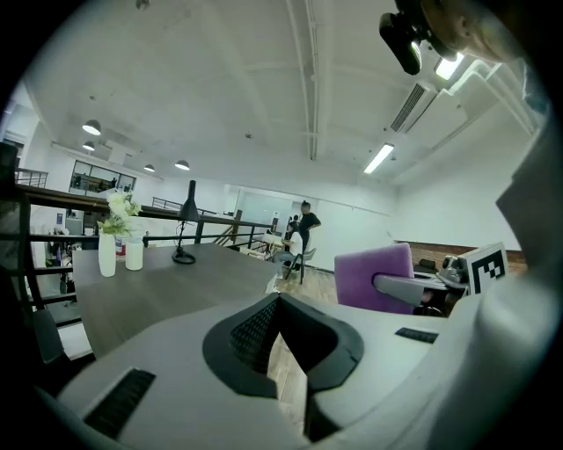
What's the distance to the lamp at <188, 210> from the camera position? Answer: About 68.5 cm
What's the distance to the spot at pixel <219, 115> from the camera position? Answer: About 269.1 cm
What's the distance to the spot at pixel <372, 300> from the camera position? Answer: About 16.9 cm
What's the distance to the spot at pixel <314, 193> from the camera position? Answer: About 390.5 cm
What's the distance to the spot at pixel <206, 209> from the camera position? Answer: About 500.5 cm
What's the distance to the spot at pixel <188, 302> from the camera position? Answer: About 39.5 cm
